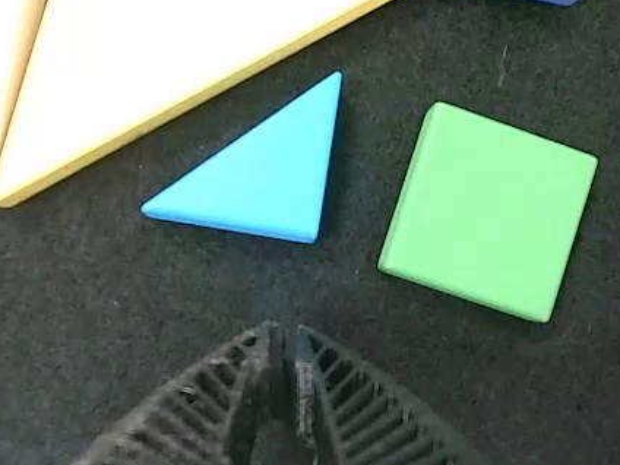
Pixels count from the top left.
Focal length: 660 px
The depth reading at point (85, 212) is 13.3 centimetres.
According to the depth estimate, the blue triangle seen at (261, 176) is 12.9 centimetres from the camera.
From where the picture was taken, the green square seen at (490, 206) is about 13.0 centimetres away.
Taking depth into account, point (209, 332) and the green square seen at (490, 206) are 6.1 centimetres apart.
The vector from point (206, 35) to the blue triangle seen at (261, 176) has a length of 3.1 centimetres.
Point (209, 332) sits 13.2 centimetres from the camera.
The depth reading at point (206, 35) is 13.4 centimetres.
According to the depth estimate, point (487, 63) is 14.1 centimetres from the camera.
